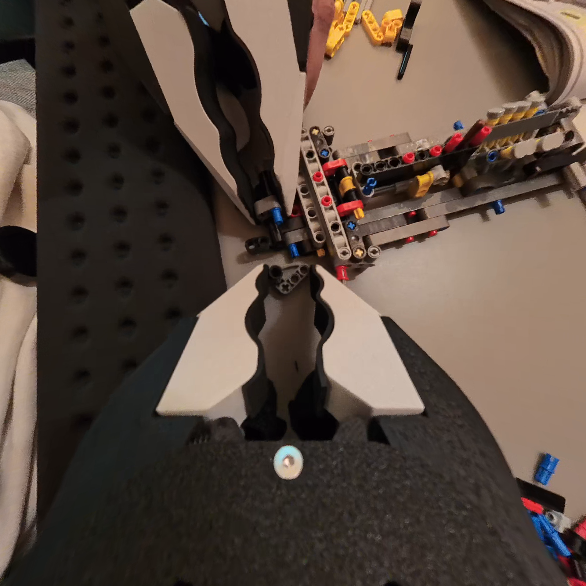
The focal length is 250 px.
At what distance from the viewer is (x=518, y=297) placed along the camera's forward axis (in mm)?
156

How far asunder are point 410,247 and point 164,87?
0.16 meters

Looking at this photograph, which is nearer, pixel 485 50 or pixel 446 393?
pixel 446 393

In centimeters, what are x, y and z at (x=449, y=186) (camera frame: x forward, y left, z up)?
(16.3, -10.4, 7.1)

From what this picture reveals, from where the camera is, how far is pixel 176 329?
8.8cm

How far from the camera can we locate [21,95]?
2.863 ft

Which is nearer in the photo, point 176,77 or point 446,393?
point 446,393

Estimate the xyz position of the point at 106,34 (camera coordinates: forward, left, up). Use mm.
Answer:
(166, 126, 174)

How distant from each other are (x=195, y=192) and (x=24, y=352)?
13.4cm

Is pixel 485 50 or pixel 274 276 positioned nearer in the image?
pixel 274 276

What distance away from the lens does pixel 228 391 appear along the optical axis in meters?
0.07

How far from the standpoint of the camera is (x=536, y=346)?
5.89 inches

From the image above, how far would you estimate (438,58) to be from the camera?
0.19m

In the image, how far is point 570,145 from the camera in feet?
0.47

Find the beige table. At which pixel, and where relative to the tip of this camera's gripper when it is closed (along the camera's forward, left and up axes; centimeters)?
(444, 333), offset (-0.1, -9.4, -4.0)

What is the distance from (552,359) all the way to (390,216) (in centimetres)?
13.0

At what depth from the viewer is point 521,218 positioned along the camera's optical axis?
0.17 metres

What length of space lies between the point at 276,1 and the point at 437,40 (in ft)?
0.59
